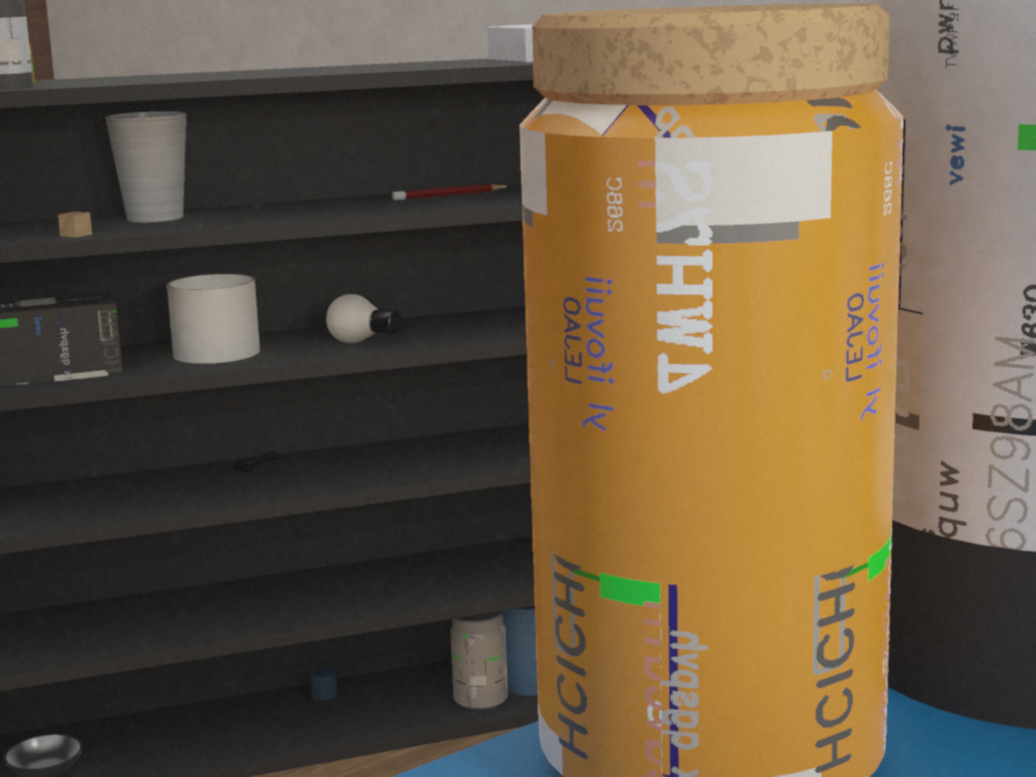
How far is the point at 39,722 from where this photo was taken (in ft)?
5.931

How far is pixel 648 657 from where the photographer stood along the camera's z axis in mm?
289

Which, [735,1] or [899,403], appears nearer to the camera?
[899,403]

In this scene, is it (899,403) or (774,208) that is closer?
(774,208)

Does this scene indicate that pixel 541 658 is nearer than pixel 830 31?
No

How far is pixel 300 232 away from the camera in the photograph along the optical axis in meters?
1.596

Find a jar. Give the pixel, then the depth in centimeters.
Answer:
(712, 387), 27.3 centimeters

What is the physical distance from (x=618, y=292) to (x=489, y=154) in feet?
5.165

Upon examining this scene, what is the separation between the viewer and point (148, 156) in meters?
1.615

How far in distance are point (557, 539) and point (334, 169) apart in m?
1.515

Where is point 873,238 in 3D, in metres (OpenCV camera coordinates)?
(0.062, -0.026, 0.278)

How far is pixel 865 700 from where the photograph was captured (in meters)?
0.301

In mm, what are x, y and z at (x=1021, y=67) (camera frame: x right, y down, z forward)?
(97, -62, 306)

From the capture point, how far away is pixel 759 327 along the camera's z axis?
270mm

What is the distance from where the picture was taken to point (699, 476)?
27.7 cm

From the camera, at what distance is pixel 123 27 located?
4.086m

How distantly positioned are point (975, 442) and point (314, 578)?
1.561m

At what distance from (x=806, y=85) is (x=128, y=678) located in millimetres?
1687
